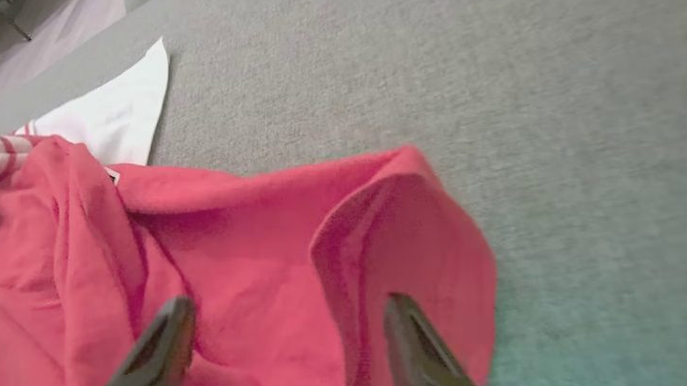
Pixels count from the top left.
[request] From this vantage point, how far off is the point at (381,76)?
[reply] 181 mm
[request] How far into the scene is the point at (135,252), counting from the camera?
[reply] 163 mm
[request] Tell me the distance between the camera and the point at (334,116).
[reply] 180 mm
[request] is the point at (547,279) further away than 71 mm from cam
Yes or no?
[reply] yes
